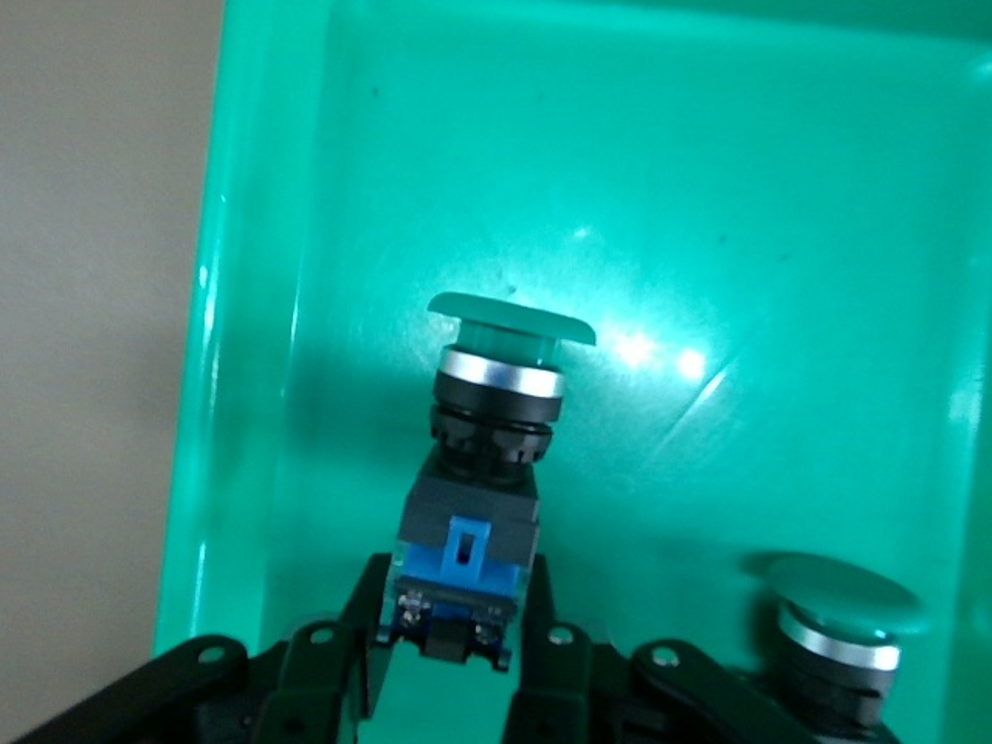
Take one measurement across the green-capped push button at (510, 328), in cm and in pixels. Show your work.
Actual size ≈ 1.2 cm
Edges: (503, 362), (516, 306)
Apparent size = √((516 - 503)² + (362 - 306)²) = 57 px
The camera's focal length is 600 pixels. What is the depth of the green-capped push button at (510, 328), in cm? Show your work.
Depth = focal length × actual size / apparent size = 600 × 1.2 / 57 = 12.6 cm
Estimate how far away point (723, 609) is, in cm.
18.3
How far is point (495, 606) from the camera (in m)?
0.121
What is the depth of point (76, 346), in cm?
18.7
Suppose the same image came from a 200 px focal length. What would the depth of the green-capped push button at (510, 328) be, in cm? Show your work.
Depth = focal length × actual size / apparent size = 200 × 1.2 / 57 = 4.2 cm
